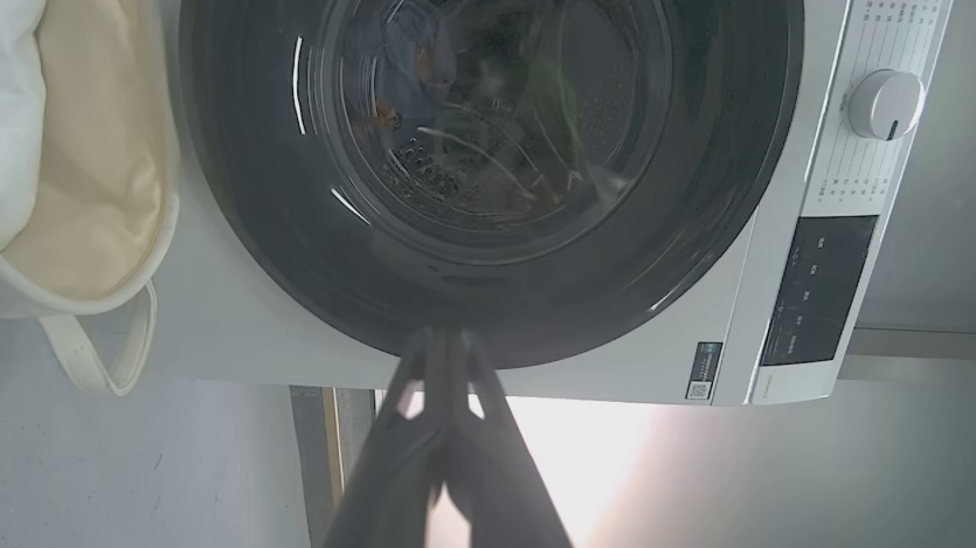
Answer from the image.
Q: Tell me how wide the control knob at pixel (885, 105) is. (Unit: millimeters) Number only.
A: 57
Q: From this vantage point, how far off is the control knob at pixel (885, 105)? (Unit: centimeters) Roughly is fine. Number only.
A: 44
